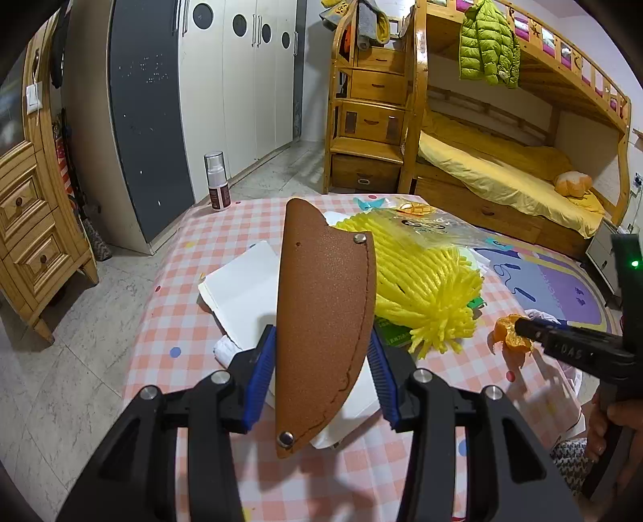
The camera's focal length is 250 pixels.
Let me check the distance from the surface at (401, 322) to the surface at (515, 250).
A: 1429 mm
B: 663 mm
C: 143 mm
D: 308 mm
A: 1429 mm
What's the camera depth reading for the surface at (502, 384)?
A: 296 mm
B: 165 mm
B: 165 mm
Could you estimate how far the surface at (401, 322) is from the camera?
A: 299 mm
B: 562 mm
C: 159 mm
C: 159 mm
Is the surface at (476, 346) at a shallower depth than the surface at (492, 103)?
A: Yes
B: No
A: Yes
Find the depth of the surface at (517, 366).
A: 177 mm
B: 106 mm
A: 177 mm
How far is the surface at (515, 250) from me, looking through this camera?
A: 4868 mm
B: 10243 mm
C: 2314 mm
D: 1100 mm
D: 1100 mm
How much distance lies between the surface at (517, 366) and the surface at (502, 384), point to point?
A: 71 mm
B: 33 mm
B: 33 mm
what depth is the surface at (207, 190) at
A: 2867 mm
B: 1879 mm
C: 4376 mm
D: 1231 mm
D: 1231 mm
